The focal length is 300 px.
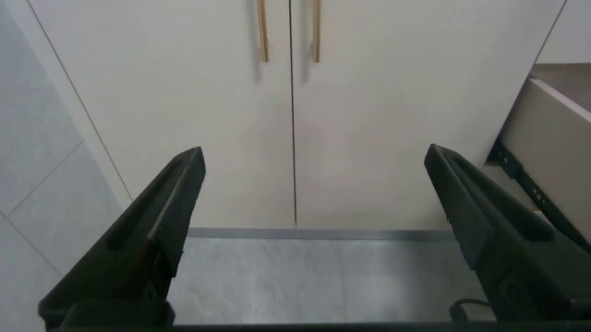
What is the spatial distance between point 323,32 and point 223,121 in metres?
0.24

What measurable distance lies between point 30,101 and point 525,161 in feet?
2.81

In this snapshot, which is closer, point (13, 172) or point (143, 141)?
point (13, 172)

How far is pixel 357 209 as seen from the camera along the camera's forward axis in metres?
0.73

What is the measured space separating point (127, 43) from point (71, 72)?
128mm

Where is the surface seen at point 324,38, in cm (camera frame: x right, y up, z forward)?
(4.8, 20.7, 47.4)

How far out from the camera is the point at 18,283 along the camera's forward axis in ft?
1.58

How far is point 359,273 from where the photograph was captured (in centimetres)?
79.9

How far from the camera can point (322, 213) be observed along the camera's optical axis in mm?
739

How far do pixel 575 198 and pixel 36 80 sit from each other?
0.87 meters

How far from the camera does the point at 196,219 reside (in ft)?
2.49

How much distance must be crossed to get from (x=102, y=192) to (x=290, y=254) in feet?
1.59

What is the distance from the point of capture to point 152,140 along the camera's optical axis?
611mm

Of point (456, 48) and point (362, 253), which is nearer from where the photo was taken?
point (456, 48)

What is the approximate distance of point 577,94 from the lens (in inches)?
21.38

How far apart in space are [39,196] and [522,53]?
33.14 inches

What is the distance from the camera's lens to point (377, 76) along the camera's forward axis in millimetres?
511

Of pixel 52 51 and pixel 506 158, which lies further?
pixel 506 158

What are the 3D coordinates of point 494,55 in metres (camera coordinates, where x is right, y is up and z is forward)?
(0.324, 0.184, 0.483)

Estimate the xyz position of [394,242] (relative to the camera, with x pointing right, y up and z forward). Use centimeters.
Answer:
(29.1, -20.9, 87.0)

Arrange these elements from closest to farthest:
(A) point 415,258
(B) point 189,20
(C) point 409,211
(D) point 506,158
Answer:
(B) point 189,20 < (D) point 506,158 < (C) point 409,211 < (A) point 415,258

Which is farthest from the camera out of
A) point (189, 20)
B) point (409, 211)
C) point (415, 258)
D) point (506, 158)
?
point (415, 258)

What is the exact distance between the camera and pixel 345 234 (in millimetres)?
864
